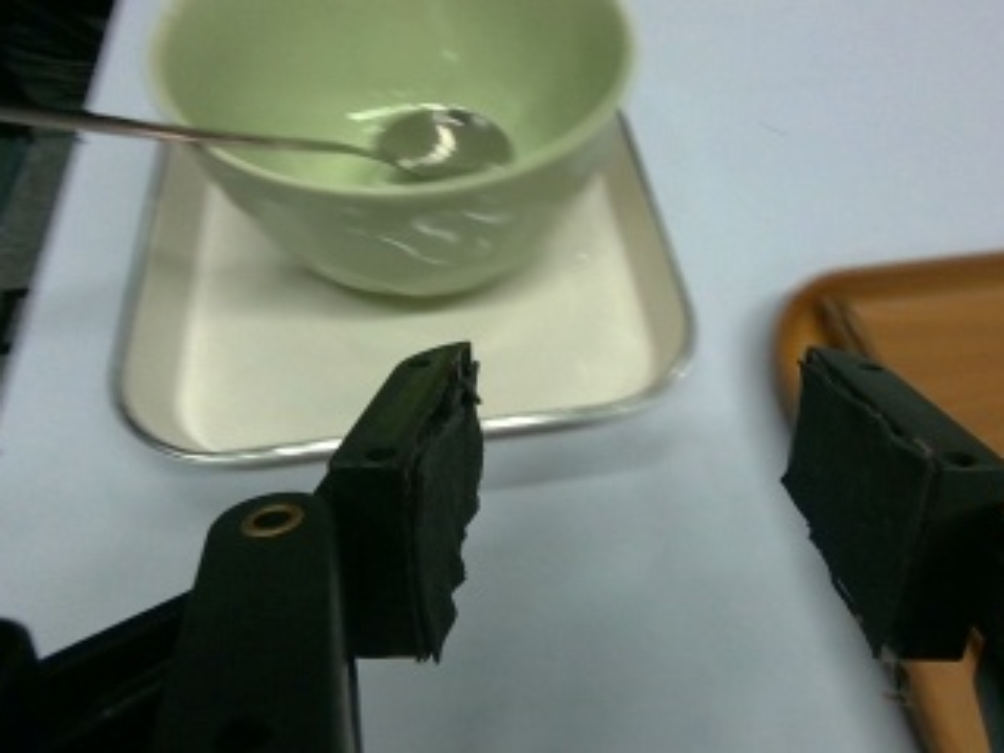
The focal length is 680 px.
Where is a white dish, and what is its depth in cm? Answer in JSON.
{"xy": [261, 352], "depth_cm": 19.4}
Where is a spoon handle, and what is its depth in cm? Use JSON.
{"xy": [161, 130], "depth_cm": 13.8}
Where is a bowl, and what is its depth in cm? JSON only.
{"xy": [293, 67], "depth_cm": 20.8}
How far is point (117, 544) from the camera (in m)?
0.164
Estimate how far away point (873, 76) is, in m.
0.292
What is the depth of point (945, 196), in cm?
25.2
